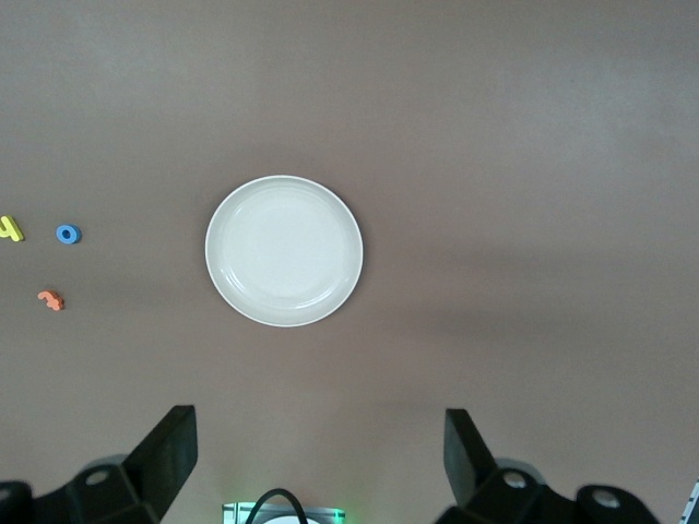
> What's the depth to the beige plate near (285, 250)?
55.6 centimetres from the camera.
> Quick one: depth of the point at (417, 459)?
Close to 66.0 centimetres.
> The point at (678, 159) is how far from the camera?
I'd estimate 54.4 centimetres.
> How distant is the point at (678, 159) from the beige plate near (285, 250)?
52.5 centimetres or so.
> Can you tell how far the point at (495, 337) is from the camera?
Depth: 60.6 centimetres.
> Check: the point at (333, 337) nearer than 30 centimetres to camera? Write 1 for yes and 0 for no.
0
